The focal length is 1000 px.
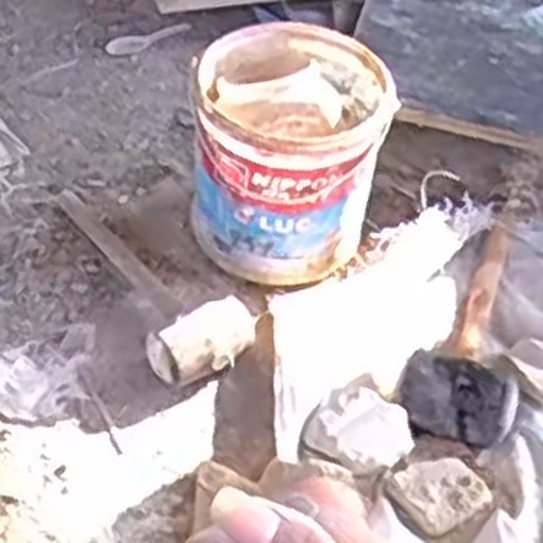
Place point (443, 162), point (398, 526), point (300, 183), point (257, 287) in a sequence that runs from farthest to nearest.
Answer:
point (443, 162) > point (257, 287) > point (300, 183) > point (398, 526)

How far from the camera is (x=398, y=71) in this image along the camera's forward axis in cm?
114.7

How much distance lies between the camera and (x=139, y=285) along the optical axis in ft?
3.198

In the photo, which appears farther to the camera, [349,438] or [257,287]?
[257,287]

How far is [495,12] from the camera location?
1.266 m

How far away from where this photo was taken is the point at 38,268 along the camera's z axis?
3.270 feet

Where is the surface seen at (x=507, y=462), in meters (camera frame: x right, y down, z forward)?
(0.201, 0.163, 0.852)

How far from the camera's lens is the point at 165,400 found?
2.955 ft

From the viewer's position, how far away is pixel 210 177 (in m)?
0.936

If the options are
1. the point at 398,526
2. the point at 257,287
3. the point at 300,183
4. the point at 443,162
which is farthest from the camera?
the point at 443,162

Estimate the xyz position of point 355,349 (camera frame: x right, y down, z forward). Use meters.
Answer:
(0.079, 0.074, 0.943)

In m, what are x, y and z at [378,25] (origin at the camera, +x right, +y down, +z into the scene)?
(0.129, -0.297, 1.199)

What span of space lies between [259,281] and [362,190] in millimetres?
136

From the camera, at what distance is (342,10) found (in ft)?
4.060

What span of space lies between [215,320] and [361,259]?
0.573ft

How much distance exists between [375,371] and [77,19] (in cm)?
63.9

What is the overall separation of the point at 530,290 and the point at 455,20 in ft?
1.248

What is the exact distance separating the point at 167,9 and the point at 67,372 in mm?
532

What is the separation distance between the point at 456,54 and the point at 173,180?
36.6cm

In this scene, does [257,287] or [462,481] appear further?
[257,287]

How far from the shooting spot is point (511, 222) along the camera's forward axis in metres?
1.096

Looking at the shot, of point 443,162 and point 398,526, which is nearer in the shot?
point 398,526

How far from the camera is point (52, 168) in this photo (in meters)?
1.101
